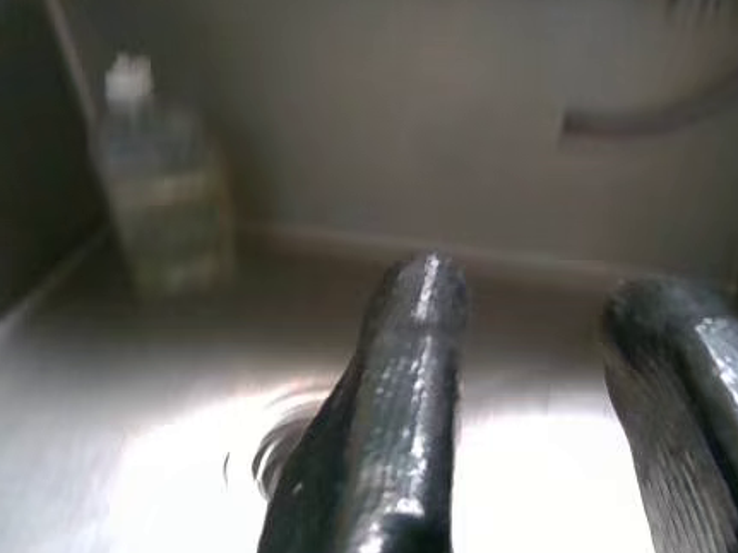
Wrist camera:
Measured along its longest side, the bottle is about 7 in.
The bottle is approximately 3 in in width.
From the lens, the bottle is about 19 in away.
